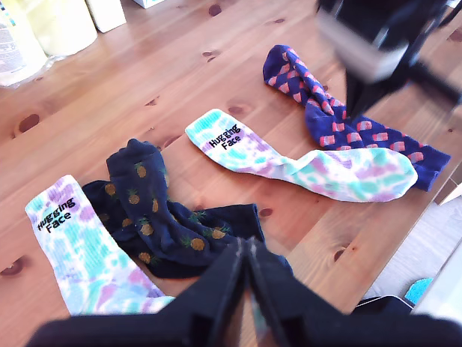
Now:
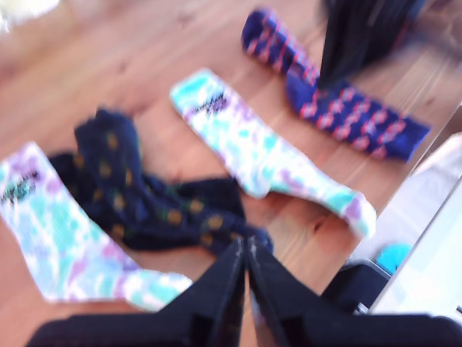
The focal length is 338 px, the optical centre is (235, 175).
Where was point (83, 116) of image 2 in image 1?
[115, 147]
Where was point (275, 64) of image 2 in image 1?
[296, 95]
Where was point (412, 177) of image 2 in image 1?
[441, 203]
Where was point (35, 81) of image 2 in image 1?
[72, 115]
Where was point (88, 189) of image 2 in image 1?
[118, 217]
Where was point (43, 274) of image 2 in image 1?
[75, 298]
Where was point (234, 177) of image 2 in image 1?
[254, 204]
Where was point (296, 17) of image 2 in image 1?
[315, 50]
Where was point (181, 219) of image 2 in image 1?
[204, 245]
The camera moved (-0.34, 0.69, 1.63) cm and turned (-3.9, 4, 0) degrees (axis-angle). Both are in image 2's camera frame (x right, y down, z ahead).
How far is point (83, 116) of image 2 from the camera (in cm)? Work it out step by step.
In image 1: (115, 147)
Lens distortion: small
Without the rotation = (115, 147) rotated by (3.9, -4, 0) degrees = (87, 123)
Shift in y = 123 - 116 = 7 px, too small to triangulate
Depth by eye ≈ 46.0 cm
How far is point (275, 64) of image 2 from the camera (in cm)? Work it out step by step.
In image 1: (296, 95)
Lens distortion: small
Without the rotation = (296, 95) rotated by (3.9, -4, 0) degrees = (273, 71)
Shift in y = 71 - 64 = 7 px, too small to triangulate
Depth by eye ≈ 50.0 cm
